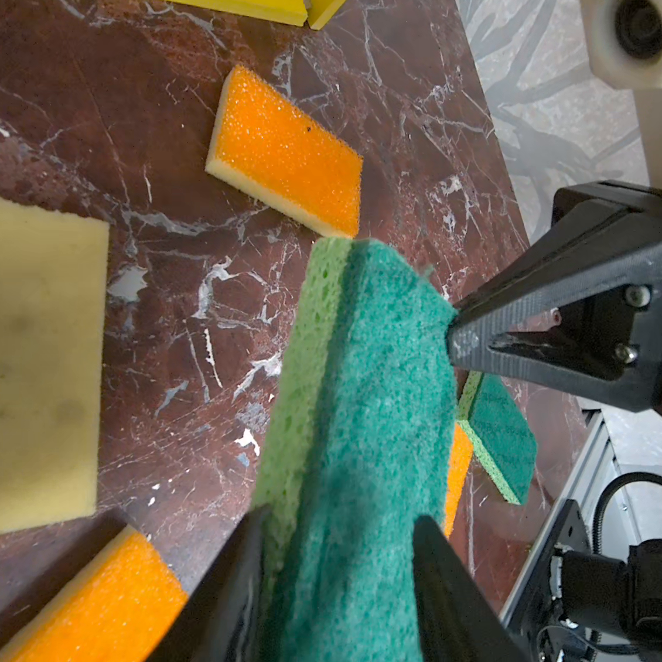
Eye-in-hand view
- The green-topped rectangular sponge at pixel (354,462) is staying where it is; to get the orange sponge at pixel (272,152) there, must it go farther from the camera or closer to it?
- Closer.
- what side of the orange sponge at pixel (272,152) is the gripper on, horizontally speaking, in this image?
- Right.
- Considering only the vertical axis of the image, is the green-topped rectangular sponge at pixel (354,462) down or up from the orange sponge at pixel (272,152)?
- Down.
